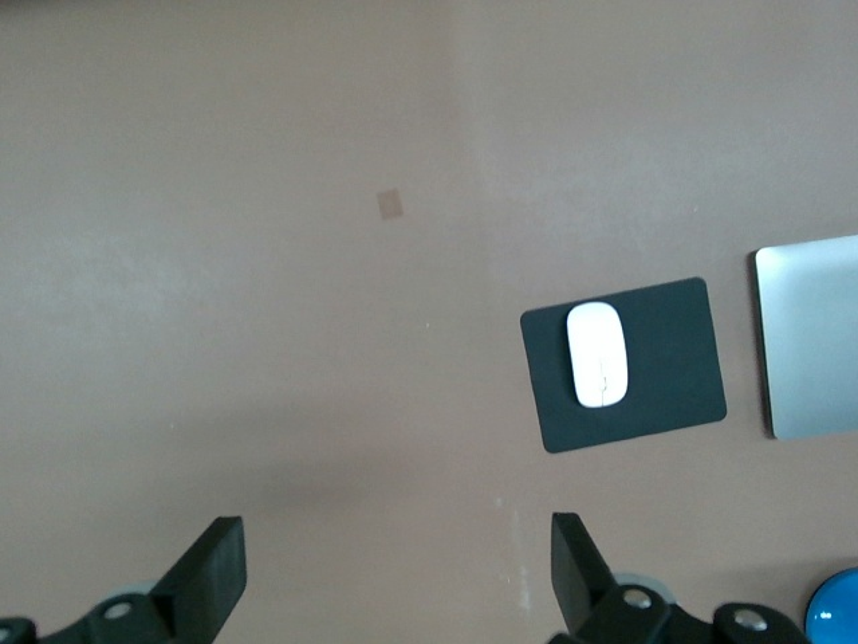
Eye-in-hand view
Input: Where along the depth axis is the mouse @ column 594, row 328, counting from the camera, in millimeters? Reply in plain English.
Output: 560 mm from the camera.
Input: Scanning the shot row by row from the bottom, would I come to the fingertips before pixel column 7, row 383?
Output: Yes.
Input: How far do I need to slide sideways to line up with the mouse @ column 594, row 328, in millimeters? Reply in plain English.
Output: For the mouse @ column 594, row 328: 184 mm to the right.
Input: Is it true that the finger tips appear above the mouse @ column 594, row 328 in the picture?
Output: No.
